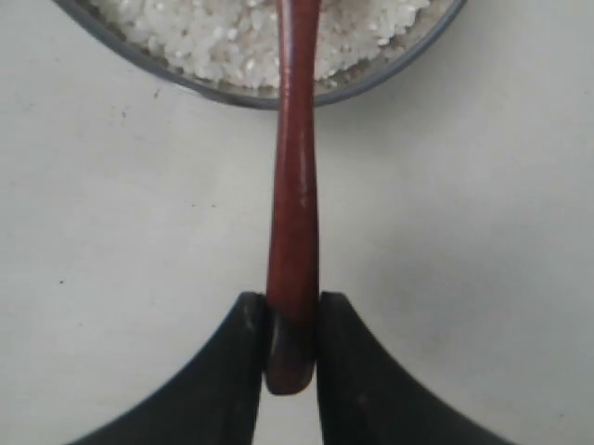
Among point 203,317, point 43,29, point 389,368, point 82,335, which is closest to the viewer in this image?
point 389,368

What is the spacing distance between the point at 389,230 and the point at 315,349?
5.55 inches

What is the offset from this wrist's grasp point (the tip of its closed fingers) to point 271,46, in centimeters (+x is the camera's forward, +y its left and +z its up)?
(0.7, 0.6, 7.5)

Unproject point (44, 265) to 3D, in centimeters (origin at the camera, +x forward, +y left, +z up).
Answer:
(17.6, 9.6, -2.4)

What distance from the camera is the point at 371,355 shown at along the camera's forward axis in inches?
3.38

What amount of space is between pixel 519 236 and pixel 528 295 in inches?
2.04

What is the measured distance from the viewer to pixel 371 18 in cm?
13.5

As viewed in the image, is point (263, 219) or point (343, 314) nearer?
point (343, 314)

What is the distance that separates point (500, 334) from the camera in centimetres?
31.5

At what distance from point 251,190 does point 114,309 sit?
2.99 inches

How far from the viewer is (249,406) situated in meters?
0.082

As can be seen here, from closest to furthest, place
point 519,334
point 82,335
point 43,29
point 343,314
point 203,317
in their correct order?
1. point 343,314
2. point 43,29
3. point 82,335
4. point 203,317
5. point 519,334

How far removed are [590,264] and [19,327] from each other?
1.158ft

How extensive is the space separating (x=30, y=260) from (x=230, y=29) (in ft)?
0.391

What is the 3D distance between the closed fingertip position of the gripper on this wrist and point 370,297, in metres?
0.141

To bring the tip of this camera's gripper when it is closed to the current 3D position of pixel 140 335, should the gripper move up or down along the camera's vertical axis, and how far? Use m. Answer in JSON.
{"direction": "down", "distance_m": 0.026}

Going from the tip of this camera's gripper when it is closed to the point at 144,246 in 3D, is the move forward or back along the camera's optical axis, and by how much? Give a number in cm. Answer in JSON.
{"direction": "forward", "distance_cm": 6.9}

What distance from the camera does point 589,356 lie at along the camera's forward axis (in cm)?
37.7

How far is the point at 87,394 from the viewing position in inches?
7.96

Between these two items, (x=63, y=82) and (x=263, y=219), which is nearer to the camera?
(x=63, y=82)

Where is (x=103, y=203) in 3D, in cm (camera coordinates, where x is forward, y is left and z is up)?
(17.7, 7.4, 0.0)

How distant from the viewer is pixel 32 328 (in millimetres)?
182

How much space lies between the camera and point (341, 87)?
129 mm

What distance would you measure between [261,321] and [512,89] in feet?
0.679

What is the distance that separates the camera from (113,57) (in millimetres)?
162

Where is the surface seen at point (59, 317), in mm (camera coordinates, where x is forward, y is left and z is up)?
(185, 95, -46)

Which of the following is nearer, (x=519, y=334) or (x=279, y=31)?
(x=279, y=31)
